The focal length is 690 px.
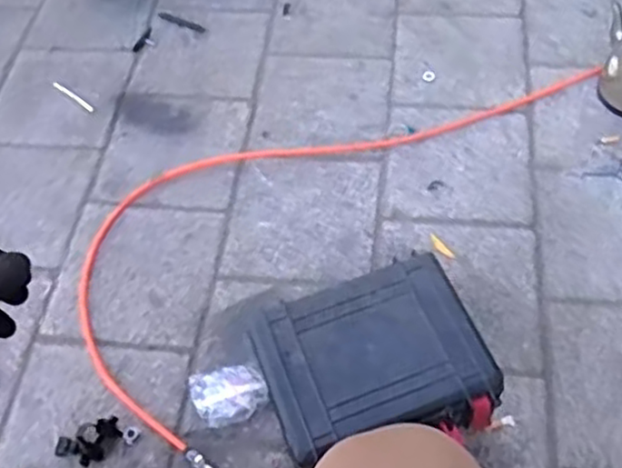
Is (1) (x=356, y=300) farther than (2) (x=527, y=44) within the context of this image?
No

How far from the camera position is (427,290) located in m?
0.895

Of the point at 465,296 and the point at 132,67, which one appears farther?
the point at 132,67

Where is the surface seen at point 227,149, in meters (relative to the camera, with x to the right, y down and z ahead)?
(-0.145, -0.147, 1.206)

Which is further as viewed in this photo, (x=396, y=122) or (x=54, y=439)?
(x=396, y=122)

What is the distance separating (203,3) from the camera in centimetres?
143.8

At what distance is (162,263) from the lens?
43.28 inches

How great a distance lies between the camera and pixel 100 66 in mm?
1337

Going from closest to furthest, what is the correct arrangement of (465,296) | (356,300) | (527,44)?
(356,300) < (465,296) < (527,44)

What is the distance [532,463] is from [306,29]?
900 millimetres

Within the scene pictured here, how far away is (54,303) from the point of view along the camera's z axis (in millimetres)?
1070

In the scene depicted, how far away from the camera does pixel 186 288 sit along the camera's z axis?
3.532 feet

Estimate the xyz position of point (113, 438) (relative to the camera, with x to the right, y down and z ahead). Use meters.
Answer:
(-0.265, 0.275, 0.940)

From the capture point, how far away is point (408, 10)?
1.370m

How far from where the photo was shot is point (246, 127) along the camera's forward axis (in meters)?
1.228

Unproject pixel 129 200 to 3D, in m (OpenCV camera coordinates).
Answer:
(-0.302, -0.056, 1.161)

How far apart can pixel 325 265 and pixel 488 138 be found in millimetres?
373

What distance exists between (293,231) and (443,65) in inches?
17.56

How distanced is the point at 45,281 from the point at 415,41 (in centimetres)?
78.7

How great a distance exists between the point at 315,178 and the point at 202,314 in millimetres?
300

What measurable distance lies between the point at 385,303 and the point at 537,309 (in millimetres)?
267

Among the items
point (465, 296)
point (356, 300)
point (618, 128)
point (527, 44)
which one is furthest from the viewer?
point (527, 44)

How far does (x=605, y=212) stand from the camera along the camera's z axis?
42.73 inches
